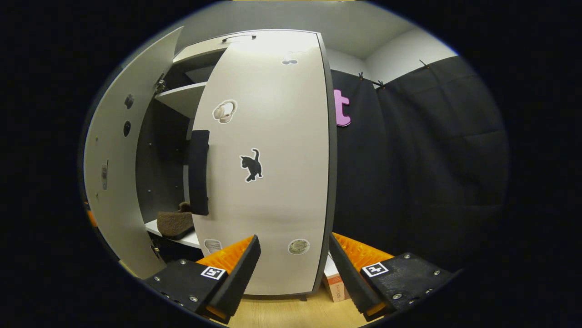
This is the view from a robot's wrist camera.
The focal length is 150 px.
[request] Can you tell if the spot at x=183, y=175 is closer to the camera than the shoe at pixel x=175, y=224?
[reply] No.
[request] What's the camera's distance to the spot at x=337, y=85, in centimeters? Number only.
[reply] 71.3
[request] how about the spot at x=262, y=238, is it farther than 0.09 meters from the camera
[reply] Yes.
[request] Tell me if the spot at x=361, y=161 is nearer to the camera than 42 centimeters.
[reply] No.
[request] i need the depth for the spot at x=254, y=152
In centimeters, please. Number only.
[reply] 22.5
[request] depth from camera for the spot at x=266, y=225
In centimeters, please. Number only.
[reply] 22.8
